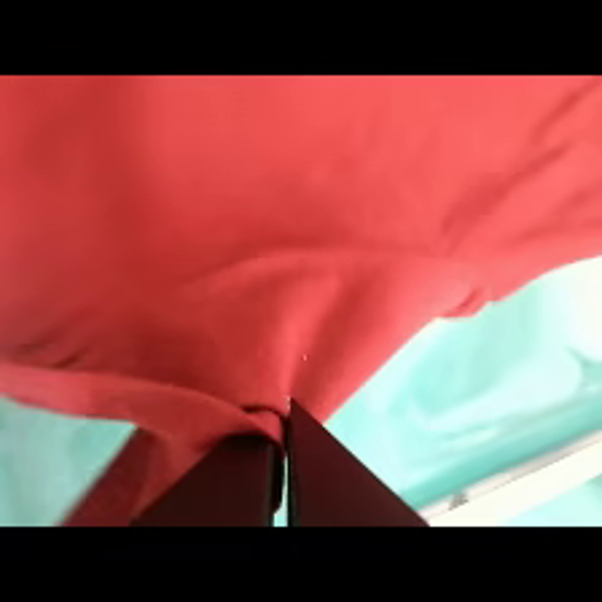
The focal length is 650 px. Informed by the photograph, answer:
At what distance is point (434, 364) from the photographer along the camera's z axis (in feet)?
1.334

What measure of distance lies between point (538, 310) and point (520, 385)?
0.178 feet

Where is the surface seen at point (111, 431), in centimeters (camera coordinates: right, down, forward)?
(-8.2, 5.8, 31.3)

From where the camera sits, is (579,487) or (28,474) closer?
(28,474)

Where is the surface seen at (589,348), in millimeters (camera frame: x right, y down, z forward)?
(228, 27, 476)

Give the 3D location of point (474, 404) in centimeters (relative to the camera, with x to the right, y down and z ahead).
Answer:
(13.0, 6.2, 43.3)

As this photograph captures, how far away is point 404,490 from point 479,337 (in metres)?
0.111

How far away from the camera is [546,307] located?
44.3cm

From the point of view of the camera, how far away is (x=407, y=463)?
1.368 feet

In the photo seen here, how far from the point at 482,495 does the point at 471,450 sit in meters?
0.034

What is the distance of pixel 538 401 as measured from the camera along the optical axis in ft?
1.520

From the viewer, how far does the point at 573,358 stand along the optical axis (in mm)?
470

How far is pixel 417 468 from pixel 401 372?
7.4 cm

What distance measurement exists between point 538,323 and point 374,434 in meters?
0.144

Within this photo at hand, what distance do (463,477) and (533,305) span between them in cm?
12.7

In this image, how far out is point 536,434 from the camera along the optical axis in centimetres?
47.2

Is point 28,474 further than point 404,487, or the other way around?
point 404,487

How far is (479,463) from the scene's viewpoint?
1.477 ft

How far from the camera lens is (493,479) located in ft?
1.504

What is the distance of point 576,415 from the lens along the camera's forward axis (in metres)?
0.487

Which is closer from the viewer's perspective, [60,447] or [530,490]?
[60,447]
